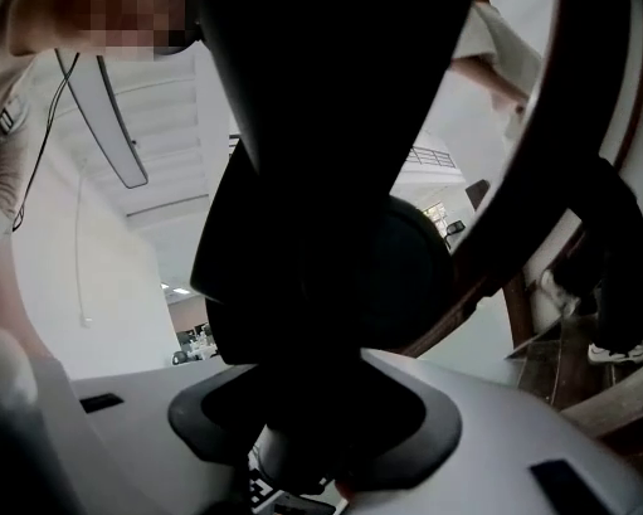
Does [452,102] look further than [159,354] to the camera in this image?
No

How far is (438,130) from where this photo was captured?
3.891ft

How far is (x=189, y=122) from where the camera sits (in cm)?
117.5

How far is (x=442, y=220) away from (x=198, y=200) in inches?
226.30

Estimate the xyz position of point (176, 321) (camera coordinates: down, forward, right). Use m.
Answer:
(1.807, 4.399, -4.049)

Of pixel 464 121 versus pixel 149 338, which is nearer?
pixel 464 121

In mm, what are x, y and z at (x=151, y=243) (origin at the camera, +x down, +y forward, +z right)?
(-224, 2452, -2747)

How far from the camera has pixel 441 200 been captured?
5.22 meters

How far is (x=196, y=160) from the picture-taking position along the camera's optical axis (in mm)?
1608

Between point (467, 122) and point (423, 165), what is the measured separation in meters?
4.08

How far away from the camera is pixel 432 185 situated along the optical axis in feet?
14.81

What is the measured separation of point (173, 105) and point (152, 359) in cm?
242.8

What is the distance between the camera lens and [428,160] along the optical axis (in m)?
4.63

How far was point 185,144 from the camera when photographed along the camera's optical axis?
1.35 meters

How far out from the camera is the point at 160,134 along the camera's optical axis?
3.663 feet

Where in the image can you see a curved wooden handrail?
(451,319)

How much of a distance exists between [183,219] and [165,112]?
4.662ft
